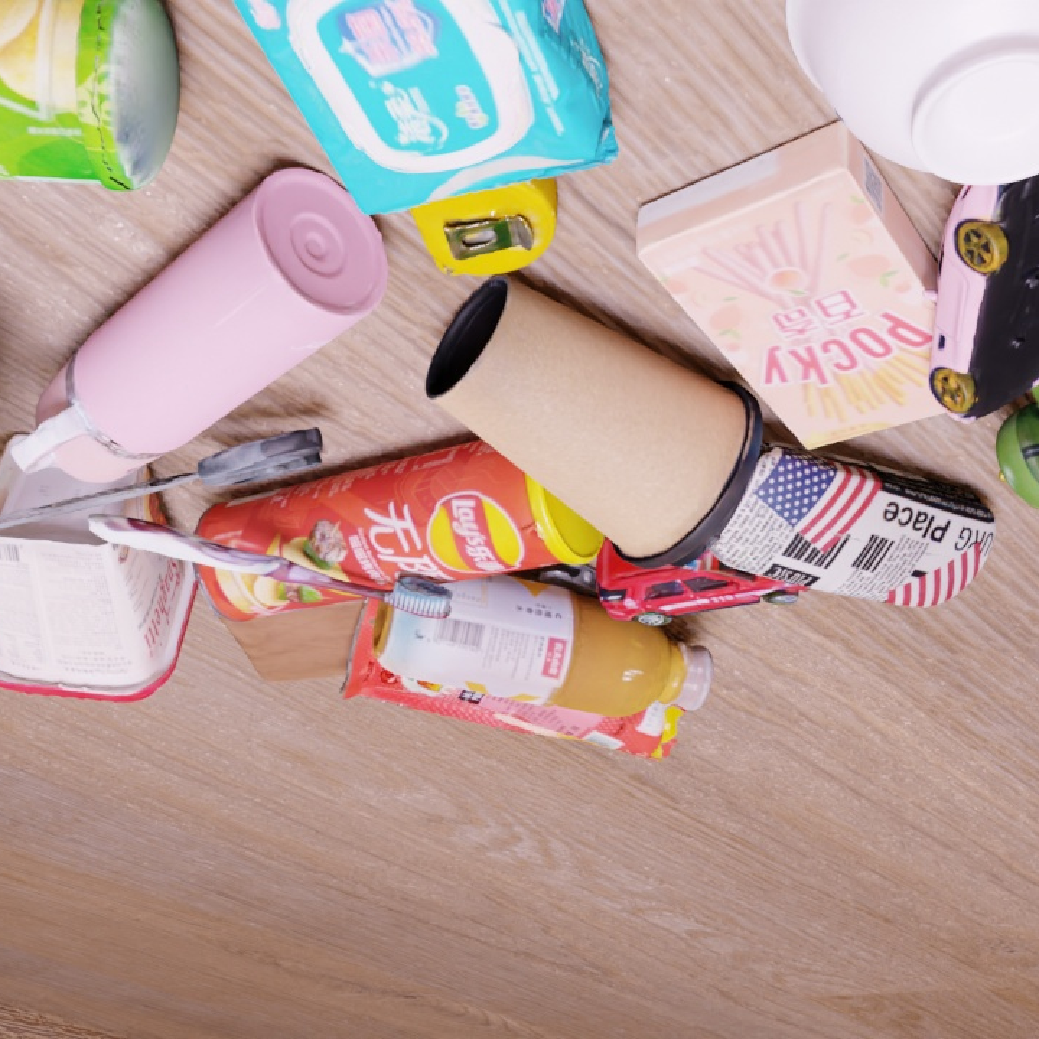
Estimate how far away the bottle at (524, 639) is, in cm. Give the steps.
Edges: (378, 615), (712, 673)
Actual size across the view ≈ 19.1 cm
Apparent size = √((712 - 378)² + (673 - 615)²) = 339 px
Focal length ≈ 1320 px
Distance from the camera = focal length · actual size / apparent size = 1320 · 19.1 / 339 = 74.4 cm
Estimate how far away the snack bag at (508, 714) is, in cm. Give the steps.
Edges: (351, 649), (682, 717)
Actual size across the view ≈ 21.1 cm
Apparent size = √((682 - 351)² + (717 - 649)²) = 338 px
Distance from the camera = focal length · actual size / apparent size = 1320 · 21.1 / 338 = 82.4 cm
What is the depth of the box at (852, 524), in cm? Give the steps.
Edges: (736, 504), (984, 562)
Actual size across the view ≈ 12.2 cm
Apparent size = √((984 - 736)² + (562 - 504)²) = 255 px
Distance from the camera = focal length · actual size / apparent size = 1320 · 12.2 / 255 = 63.2 cm
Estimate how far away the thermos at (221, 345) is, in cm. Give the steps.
Edges: (28, 473), (351, 197)
Actual size across the view ≈ 18.3 cm
Apparent size = √((351 - 28)² + (473 - 197)²) = 425 px
Distance from the camera = focal length · actual size / apparent size = 1320 · 18.3 / 425 = 56.8 cm
